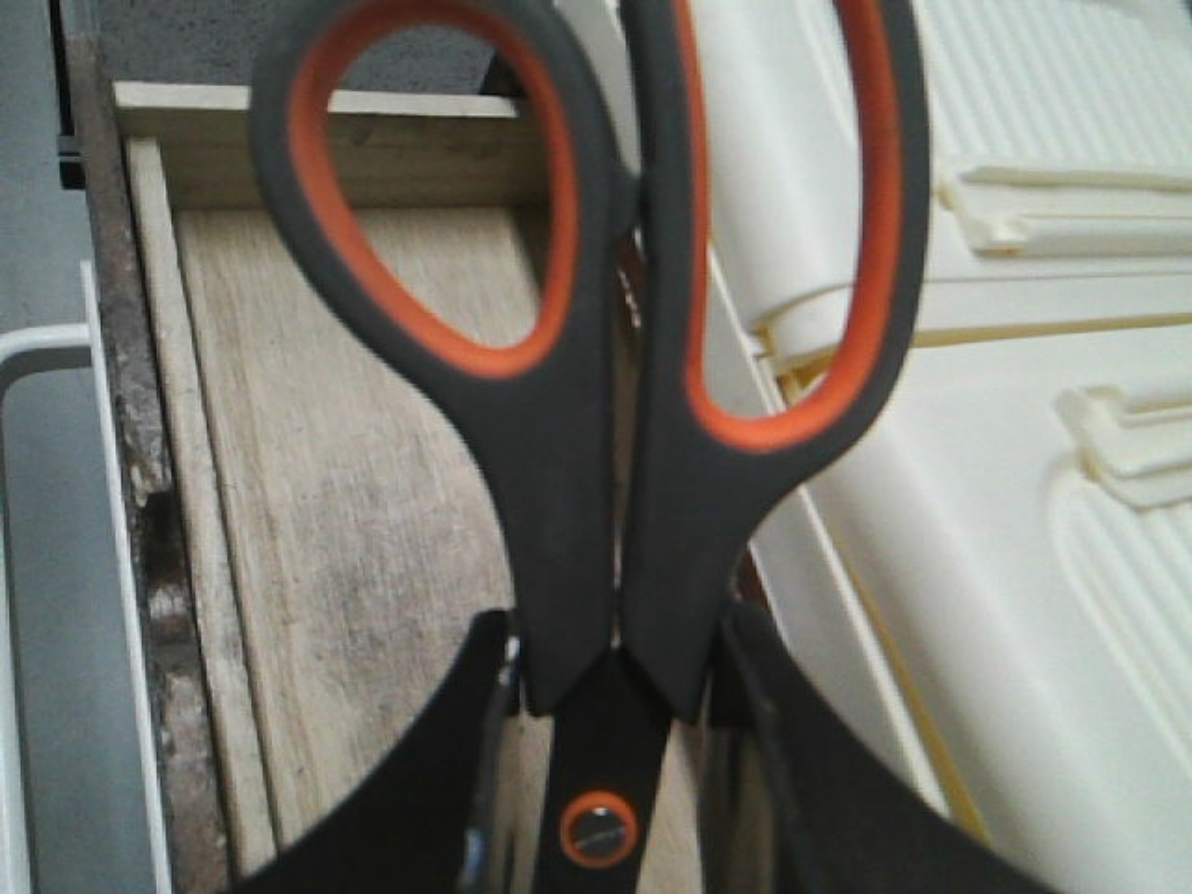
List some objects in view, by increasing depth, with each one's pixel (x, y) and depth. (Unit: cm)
1. white plastic container: [1014, 531]; 18.9 cm
2. wooden box: [315, 546]; 27.9 cm

